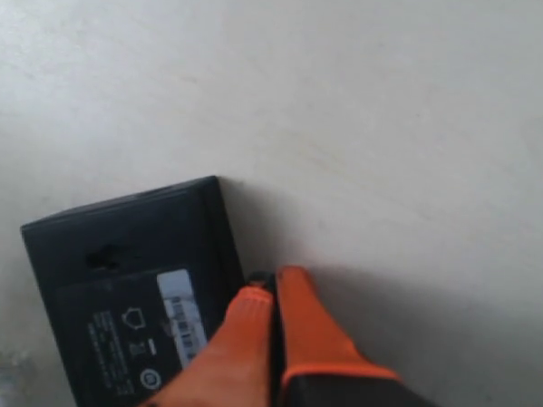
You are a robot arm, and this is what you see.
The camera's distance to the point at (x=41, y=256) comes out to 12 cm.
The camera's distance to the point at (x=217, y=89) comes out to 13 cm.
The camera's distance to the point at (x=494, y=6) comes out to 11 cm.
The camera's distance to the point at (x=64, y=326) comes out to 13 cm.
